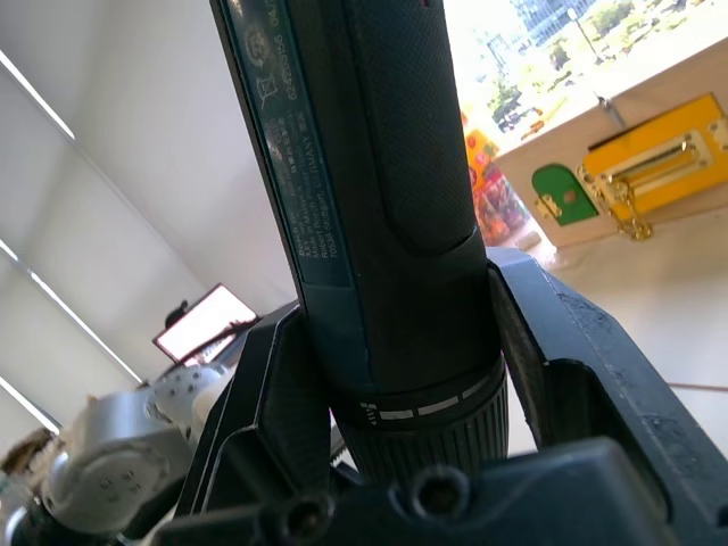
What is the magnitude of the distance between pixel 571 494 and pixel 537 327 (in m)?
0.026

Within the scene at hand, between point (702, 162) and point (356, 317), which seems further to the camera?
point (702, 162)

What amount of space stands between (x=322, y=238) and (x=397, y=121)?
0.068 feet

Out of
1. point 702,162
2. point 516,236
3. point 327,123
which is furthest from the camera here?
point 516,236

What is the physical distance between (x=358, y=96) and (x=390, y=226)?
0.064 feet

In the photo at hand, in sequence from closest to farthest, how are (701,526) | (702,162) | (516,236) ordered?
(701,526)
(702,162)
(516,236)

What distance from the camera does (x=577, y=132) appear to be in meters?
0.408

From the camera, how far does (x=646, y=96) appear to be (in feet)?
1.159

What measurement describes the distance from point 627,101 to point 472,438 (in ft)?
1.256

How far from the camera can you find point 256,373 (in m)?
0.070

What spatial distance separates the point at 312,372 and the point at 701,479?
0.059 m

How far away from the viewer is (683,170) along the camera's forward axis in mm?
366

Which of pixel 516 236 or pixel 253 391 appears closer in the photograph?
pixel 253 391

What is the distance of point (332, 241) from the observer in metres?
0.069

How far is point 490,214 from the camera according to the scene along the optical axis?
0.601m

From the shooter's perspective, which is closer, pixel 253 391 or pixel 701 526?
pixel 701 526

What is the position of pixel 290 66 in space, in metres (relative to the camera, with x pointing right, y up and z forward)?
(-0.010, 0.028, 0.061)

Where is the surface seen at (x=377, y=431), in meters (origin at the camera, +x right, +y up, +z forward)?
(0.002, -0.030, 0.082)

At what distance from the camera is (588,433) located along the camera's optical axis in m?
0.059

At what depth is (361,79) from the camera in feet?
0.200

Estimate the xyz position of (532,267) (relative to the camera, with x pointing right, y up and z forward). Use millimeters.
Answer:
(29, 0, 77)

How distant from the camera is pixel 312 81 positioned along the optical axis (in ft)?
0.200

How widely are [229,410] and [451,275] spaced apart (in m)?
0.041
